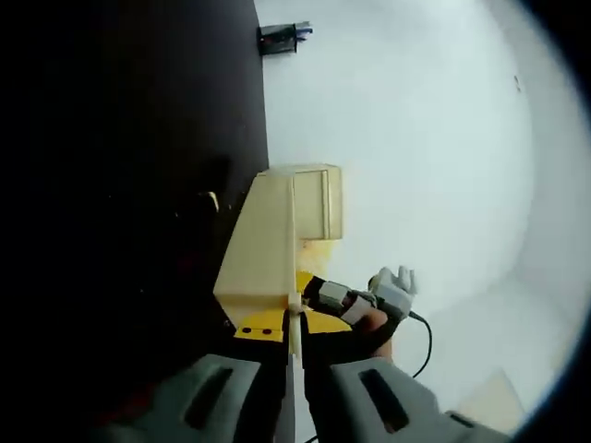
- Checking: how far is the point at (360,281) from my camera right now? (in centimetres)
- about 65.8 cm
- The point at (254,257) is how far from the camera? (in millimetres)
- about 132 mm
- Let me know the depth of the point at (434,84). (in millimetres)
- about 428 mm
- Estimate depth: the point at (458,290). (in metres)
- about 0.726 m
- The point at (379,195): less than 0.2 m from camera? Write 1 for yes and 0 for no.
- 0
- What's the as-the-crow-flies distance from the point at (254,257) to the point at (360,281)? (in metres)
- about 0.614 m
